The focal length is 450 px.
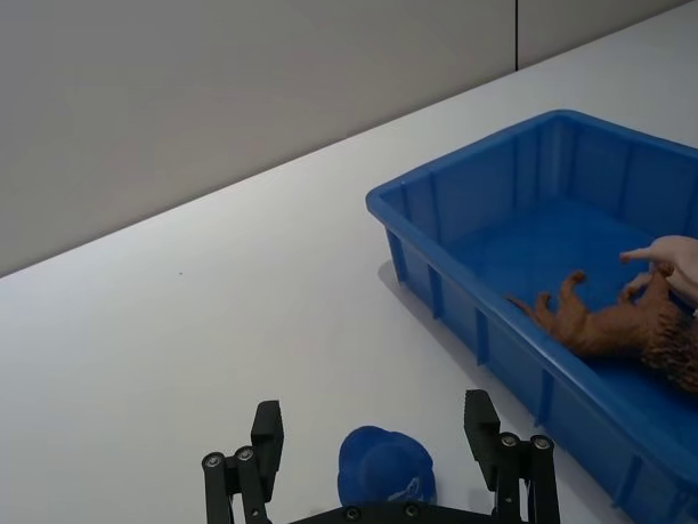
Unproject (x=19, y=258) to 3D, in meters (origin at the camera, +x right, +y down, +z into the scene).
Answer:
(-0.355, -0.004, 0.480)

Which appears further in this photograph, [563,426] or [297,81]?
[297,81]

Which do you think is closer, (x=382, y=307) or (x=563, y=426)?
(x=563, y=426)

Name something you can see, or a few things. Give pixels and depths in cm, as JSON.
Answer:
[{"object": "toy", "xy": [383, 466], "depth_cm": 19.1}]

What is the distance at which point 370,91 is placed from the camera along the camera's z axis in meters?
0.550

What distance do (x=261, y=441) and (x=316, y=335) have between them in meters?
0.144

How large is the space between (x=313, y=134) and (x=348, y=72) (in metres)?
0.082

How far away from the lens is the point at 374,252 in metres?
0.364

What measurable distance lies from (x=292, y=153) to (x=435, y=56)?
21.8cm

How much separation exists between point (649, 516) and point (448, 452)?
0.086 meters

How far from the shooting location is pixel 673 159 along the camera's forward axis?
268 millimetres

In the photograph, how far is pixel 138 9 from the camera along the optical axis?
414 mm

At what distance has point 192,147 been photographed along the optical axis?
49.6 cm

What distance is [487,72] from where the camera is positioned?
23.75 inches

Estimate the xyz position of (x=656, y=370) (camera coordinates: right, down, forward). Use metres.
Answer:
(0.161, 0.057, 0.233)

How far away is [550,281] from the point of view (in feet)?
0.968

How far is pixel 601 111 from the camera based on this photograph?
0.471 m

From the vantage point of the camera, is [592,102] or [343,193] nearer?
[343,193]
